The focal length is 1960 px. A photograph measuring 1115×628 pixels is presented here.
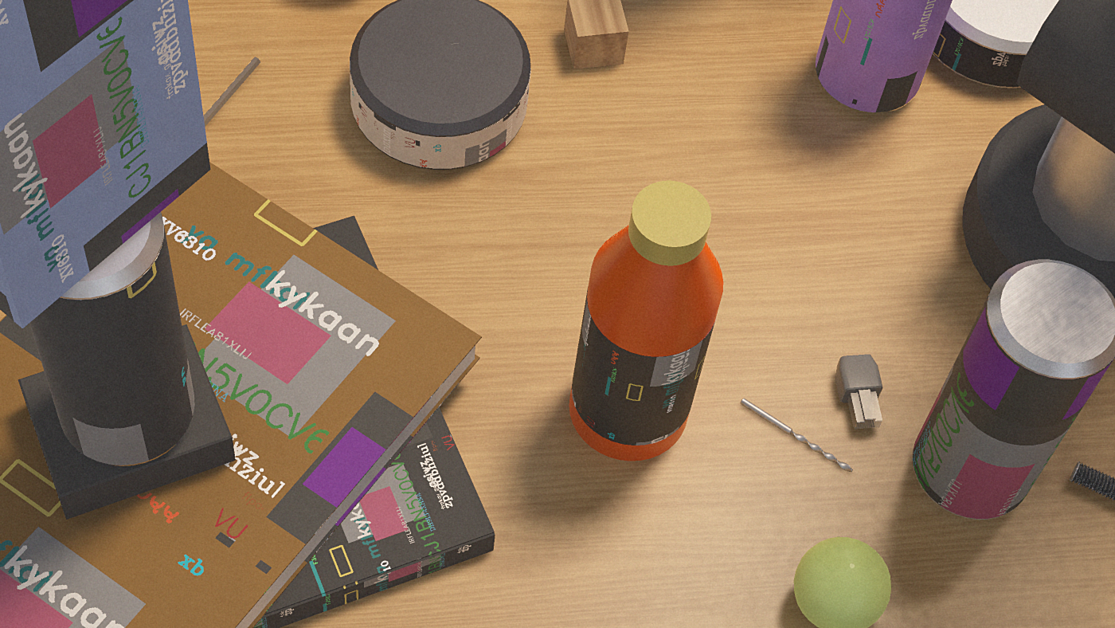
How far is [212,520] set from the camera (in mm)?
784

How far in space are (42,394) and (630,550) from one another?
0.824 ft

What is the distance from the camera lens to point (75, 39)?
56.9 cm

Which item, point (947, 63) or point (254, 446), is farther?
point (947, 63)

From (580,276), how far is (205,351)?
17.9cm

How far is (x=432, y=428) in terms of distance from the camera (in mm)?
834

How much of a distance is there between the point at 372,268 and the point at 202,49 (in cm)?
17.4

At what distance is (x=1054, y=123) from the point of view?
92.1 cm

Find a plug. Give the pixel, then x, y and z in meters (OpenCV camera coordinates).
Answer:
(860,389), at (0.134, 0.033, 0.865)

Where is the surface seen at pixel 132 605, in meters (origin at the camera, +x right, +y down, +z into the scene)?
(-0.166, 0.114, 0.763)

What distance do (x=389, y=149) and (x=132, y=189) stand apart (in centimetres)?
27.8

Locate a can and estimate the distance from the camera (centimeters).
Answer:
(1015,387), 75.2 centimeters

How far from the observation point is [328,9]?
0.97m

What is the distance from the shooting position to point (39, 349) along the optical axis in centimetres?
71.0

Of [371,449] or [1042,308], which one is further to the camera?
[371,449]

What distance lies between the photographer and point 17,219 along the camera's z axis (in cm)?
60.2

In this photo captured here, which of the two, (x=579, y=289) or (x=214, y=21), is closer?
(x=579, y=289)

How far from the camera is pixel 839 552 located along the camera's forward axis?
79.5 centimetres

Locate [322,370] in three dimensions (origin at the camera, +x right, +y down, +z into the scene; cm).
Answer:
(-9.9, 2.4, 82.3)
